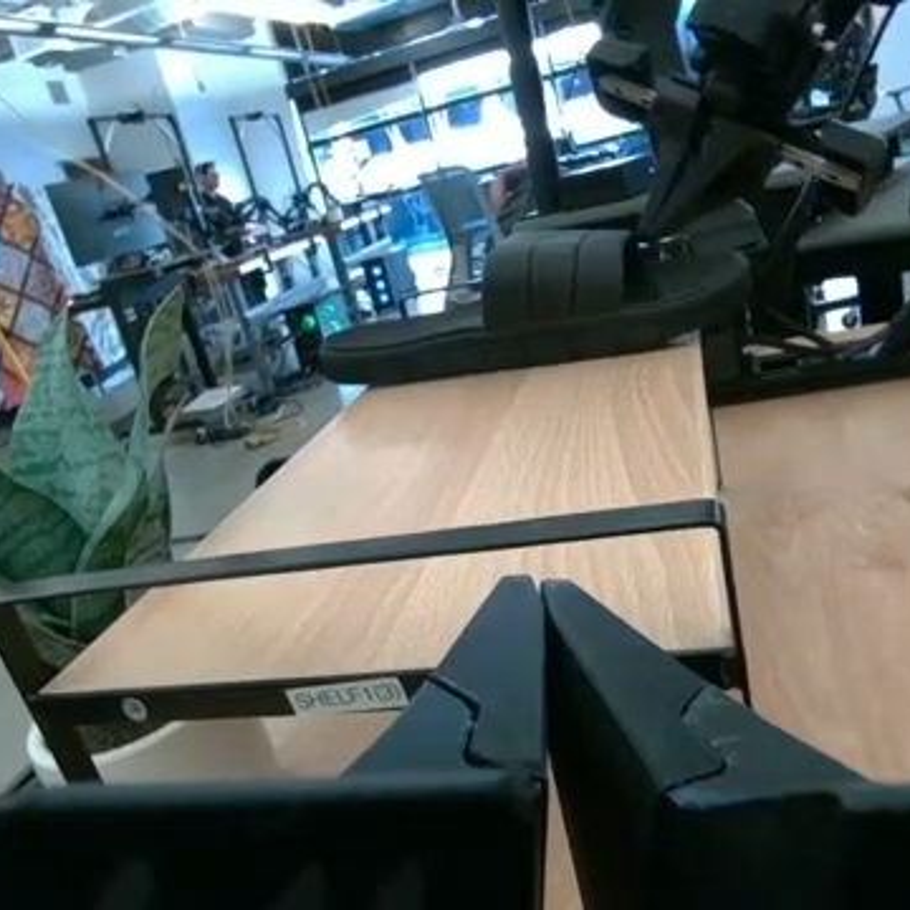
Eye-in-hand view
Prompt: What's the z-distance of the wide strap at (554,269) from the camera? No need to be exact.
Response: Somewhere near 42 cm.

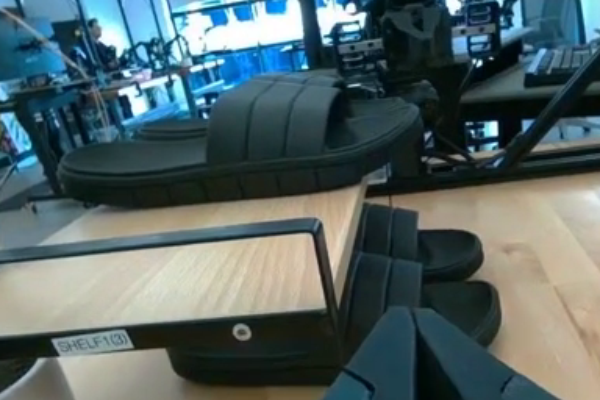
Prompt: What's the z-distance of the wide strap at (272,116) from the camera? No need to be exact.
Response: Somewhere near 29 cm.

